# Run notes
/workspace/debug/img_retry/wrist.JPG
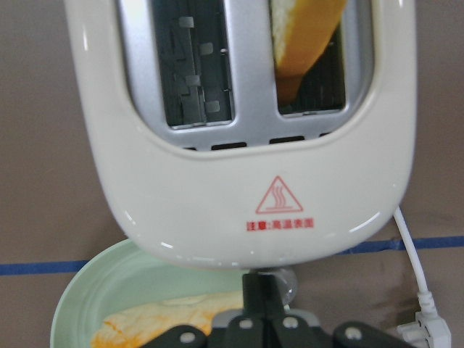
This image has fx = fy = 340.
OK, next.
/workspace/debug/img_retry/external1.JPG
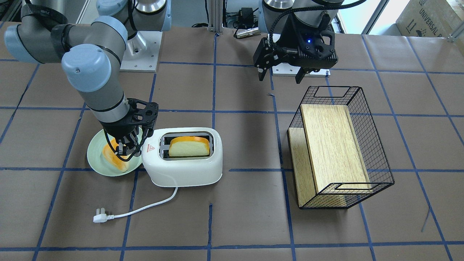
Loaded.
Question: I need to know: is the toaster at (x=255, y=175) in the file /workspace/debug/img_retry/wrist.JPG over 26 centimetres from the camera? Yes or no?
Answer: no

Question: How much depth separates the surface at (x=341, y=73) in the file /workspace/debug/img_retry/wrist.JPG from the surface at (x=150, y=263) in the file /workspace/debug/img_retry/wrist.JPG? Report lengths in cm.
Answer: around 15.2 centimetres

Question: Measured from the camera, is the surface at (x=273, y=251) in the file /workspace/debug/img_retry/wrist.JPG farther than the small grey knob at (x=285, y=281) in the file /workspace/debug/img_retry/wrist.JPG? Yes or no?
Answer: no

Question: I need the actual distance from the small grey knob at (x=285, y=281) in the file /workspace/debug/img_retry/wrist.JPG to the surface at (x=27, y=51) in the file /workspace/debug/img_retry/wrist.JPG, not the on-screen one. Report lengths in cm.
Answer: around 26.0 centimetres

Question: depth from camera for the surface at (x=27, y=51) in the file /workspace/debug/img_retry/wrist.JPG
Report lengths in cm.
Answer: around 26.3 centimetres

